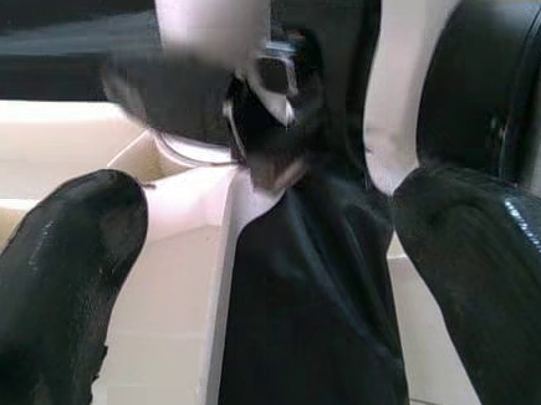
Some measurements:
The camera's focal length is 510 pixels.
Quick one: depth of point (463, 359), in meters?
0.077 meters
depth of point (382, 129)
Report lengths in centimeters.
10.5 centimeters
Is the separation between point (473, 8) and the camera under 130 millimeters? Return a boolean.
True
